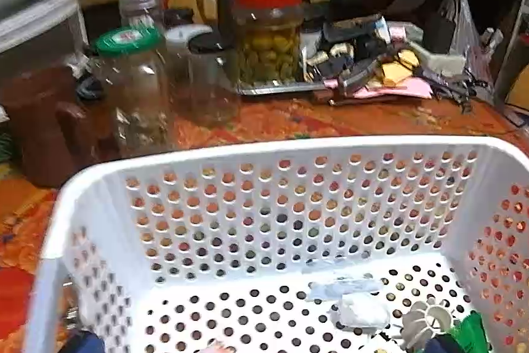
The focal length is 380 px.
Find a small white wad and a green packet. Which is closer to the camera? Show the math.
Small white wad: pixel (363, 311), depth ~ 27.0 cm
Green packet: pixel (474, 336), depth ~ 23.8 cm
Depths: 23.8 < 27.0
Closer: green packet
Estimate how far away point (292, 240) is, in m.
0.283
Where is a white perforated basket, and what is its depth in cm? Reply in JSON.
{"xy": [274, 157], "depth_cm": 23.2}
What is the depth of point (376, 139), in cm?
23.9
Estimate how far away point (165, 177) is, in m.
0.228
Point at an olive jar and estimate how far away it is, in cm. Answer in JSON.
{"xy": [268, 34], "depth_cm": 44.2}
